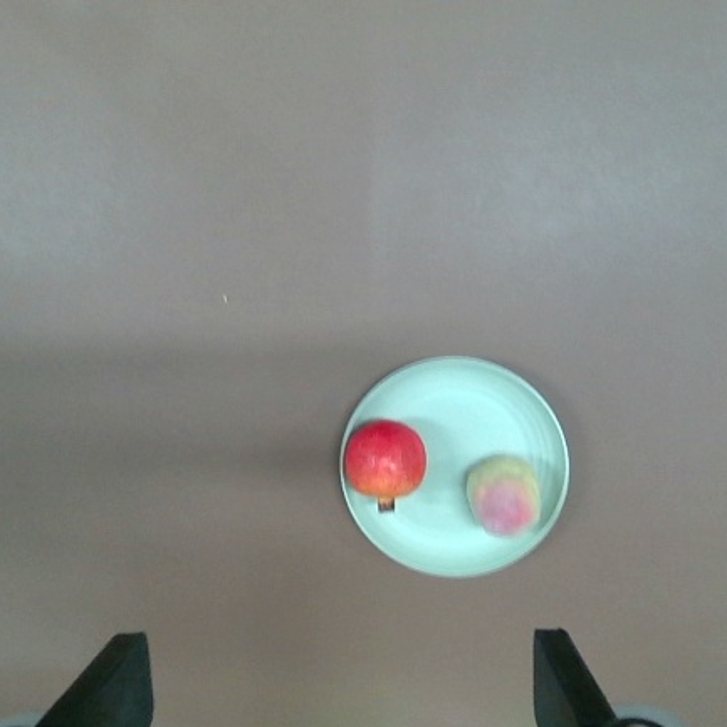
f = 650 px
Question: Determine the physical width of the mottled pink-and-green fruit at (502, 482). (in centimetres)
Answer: 6.5

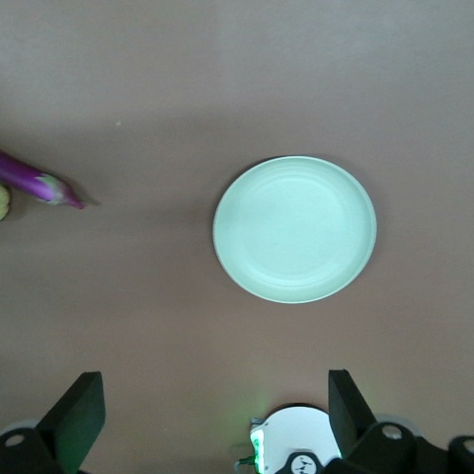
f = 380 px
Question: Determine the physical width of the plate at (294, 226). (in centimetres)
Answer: 22.5

